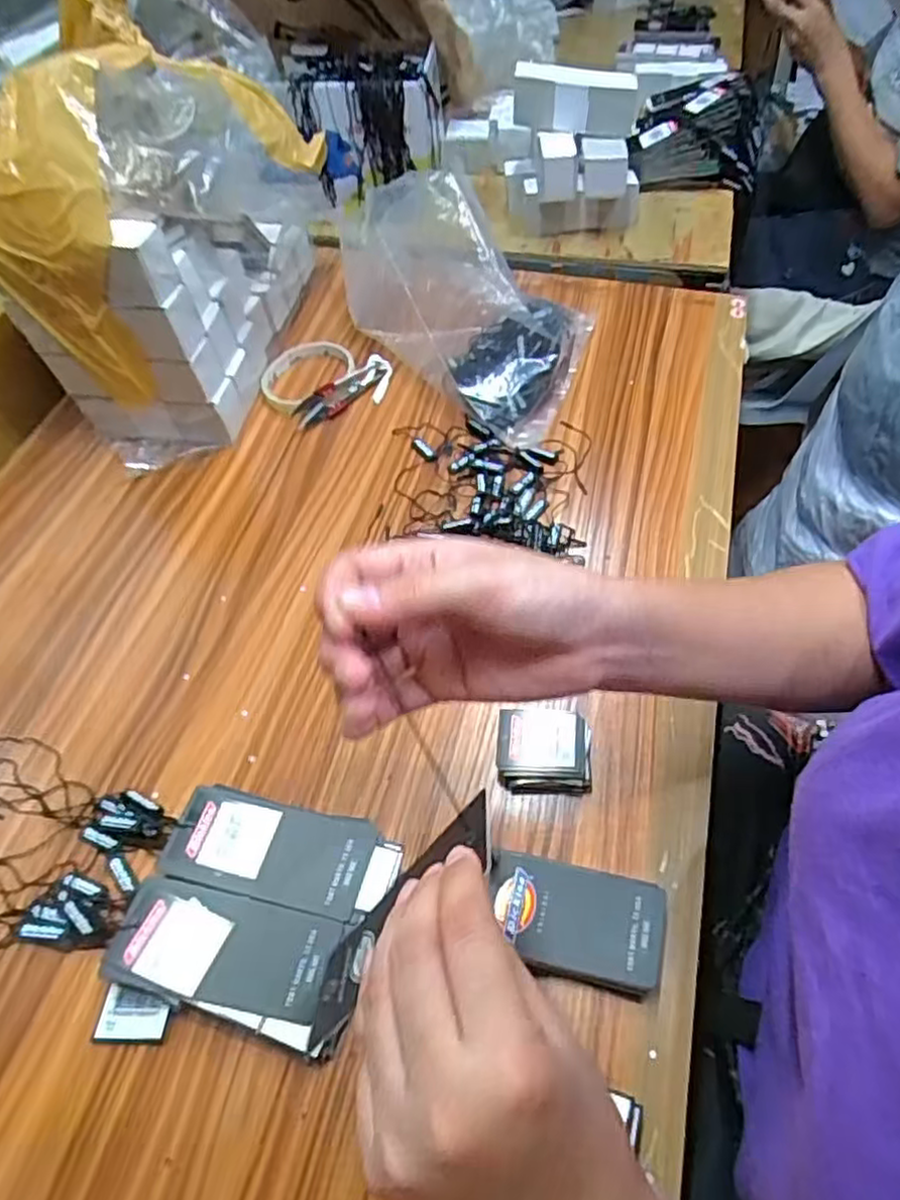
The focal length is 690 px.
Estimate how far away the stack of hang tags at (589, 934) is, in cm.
37.6
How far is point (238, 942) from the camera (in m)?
0.355
